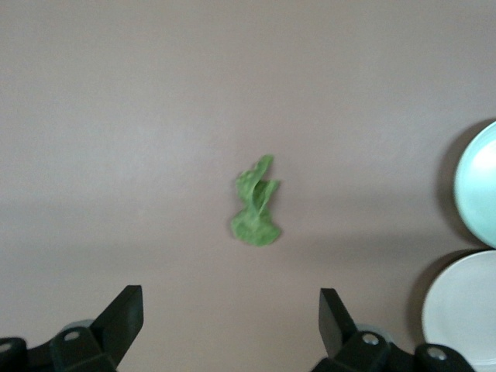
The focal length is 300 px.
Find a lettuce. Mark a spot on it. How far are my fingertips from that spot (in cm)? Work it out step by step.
Where the fingertips would meet: at (231, 302), depth ~ 16.4 cm
Lettuce: at (256, 204), depth ~ 42.3 cm
Ahead = object depth - fingertip depth = 42.3 - 16.4 = 25.9 cm
Right of the fingertips ~ 1.8 cm
Down from the fingertips ~ -4.0 cm
Total distance = sqrt(ahead**2 + right**2 + down**2) = sqrt(25.9**2 + 1.8**2 + (-4.0)**2) = 26.3 cm
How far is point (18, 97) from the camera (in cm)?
45.3
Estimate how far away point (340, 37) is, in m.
0.436
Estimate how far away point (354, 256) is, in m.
0.455
